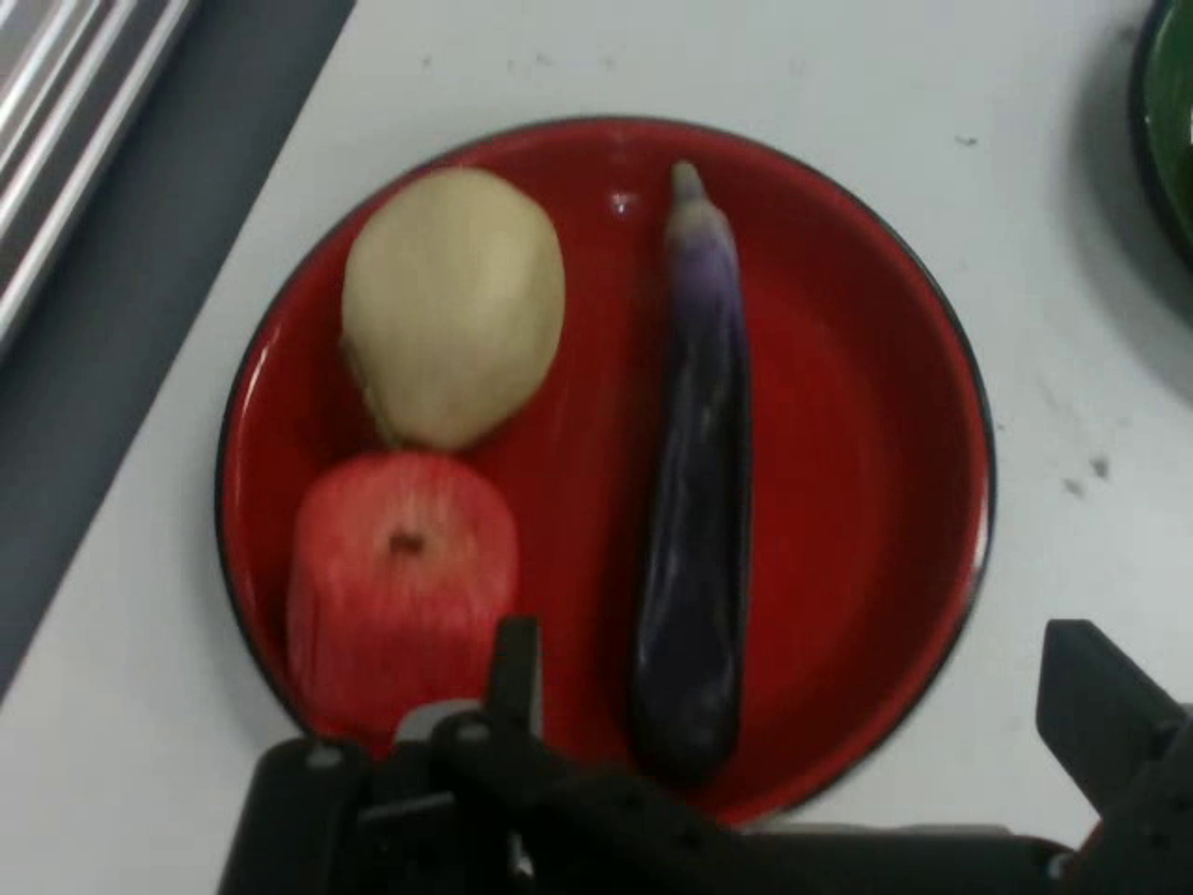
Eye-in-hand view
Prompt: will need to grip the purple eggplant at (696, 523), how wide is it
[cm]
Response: 2.9 centimeters, roughly.

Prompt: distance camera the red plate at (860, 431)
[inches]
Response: 14.8 inches, roughly.

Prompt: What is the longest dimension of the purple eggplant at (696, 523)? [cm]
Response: About 19.0 centimeters, I think.

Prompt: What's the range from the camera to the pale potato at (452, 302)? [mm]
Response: Estimated at 346 millimeters.

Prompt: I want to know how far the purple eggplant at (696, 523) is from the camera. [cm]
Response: The depth is 34.7 centimeters.

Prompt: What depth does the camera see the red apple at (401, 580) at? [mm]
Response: I'd say 310 millimeters.

